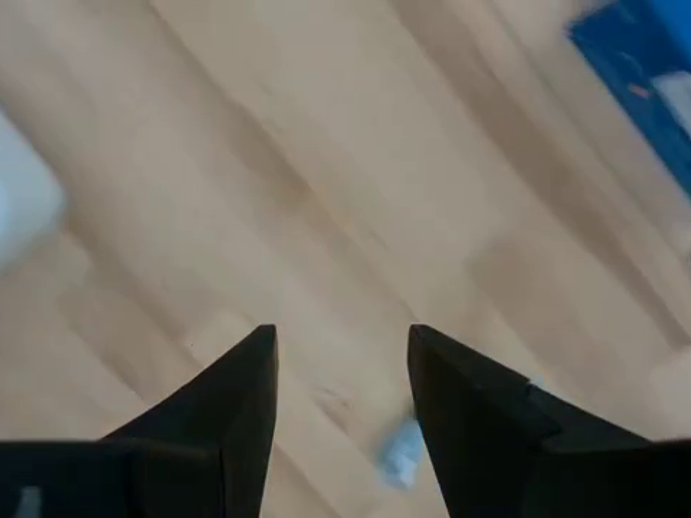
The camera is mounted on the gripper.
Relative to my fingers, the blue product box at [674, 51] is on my right.
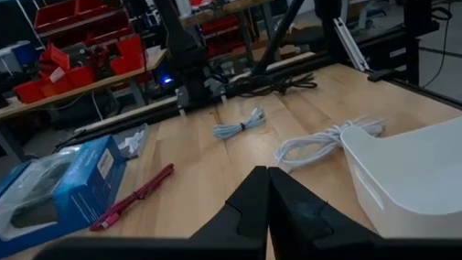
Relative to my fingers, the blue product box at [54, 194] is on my left.
